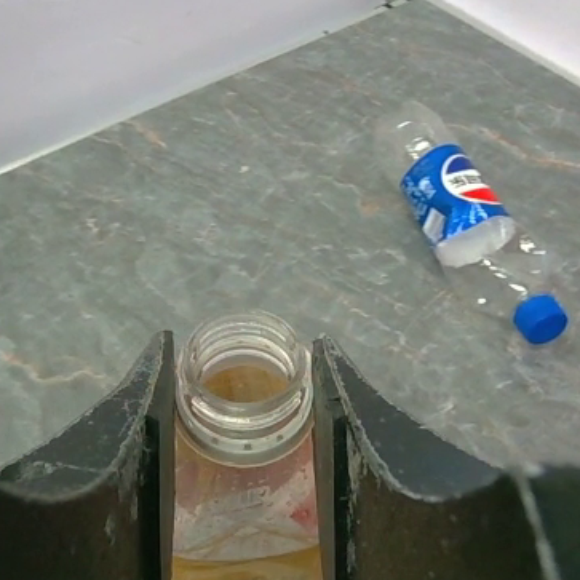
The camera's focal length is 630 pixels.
To fill a windowsill from end to end, which would you need a smaller number of, the Pepsi bottle near (496,267) or the blue cap near (539,318)? Answer: the Pepsi bottle
For someone behind the camera facing the same way, is the blue cap near (539,318) on their left-hand side? Answer: no
If a report wrongly lists one of the blue cap near (539,318) or the Pepsi bottle near (496,267) as the larger, which one does it list? Answer: the blue cap
If one sentence says the blue cap near (539,318) is not left of centre and another says the blue cap near (539,318) is not right of centre, which sentence is wrong, the first or the second? Answer: the second
